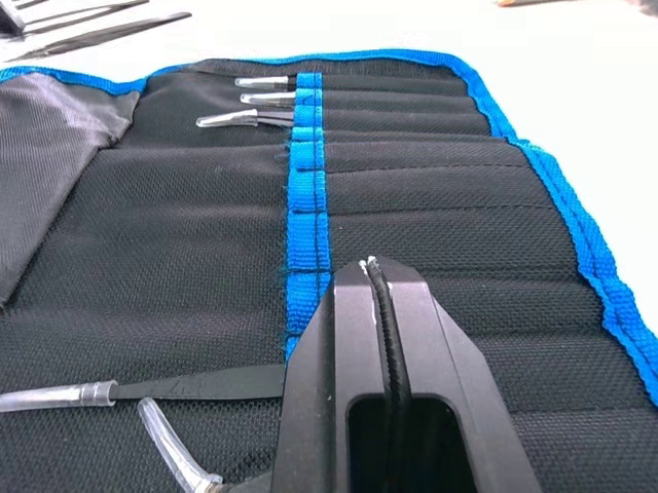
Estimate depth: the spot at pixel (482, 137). 6.6 inches
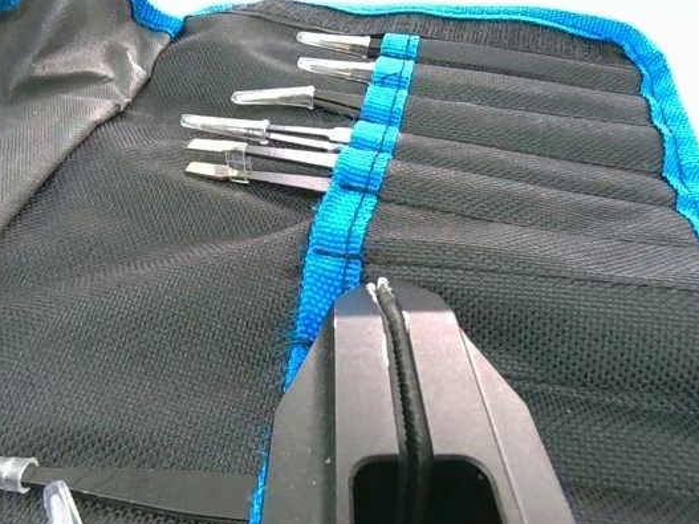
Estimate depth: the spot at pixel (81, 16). 6.5 inches
